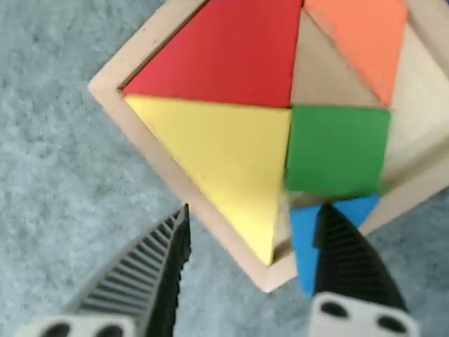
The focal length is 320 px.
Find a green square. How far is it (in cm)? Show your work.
Location: (337, 144)
Edges: (289, 148), (384, 154)
Apparent size = sqrt((384 - 289)^2 + (154 - 148)^2) = 95 px
True size: about 3.5 cm
Depth = focal length * true size / apparent size = 320 * 3.5 / 95 = 11.8 cm
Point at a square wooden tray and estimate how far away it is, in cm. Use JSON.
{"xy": [418, 173], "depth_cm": 12.0}
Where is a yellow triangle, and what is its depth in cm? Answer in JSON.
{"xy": [229, 147], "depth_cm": 12.7}
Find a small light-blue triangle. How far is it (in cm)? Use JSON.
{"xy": [356, 210], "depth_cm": 12.6}
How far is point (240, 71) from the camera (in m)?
0.12
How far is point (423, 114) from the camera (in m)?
0.12
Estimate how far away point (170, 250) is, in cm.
9.9
